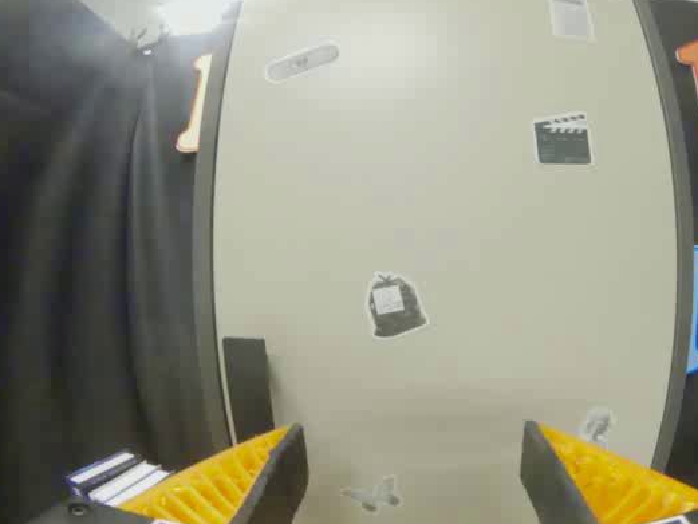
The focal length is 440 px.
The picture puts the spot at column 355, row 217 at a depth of 28.5 centimeters.
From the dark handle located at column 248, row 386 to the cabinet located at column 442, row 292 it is 14.6 centimeters.
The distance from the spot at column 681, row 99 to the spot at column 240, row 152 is 79.0 centimeters.
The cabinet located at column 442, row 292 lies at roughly 27.7 centimeters from the camera.
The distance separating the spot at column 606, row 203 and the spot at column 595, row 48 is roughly 14.1 centimeters.
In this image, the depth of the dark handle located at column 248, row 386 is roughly 27.4 centimeters.
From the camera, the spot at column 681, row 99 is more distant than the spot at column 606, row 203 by 33.4 centimeters.
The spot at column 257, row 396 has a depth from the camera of 27.2 centimeters.
